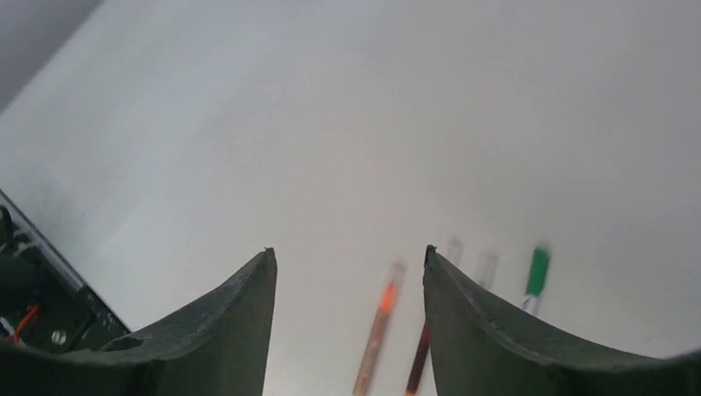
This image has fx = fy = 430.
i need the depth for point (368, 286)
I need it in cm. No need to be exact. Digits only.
39

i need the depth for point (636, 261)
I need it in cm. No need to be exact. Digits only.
35

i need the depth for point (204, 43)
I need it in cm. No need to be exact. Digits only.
54

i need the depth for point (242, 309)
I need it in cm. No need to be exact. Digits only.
10

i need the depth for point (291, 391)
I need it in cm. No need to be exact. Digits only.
37

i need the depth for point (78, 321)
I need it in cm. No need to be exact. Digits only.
44

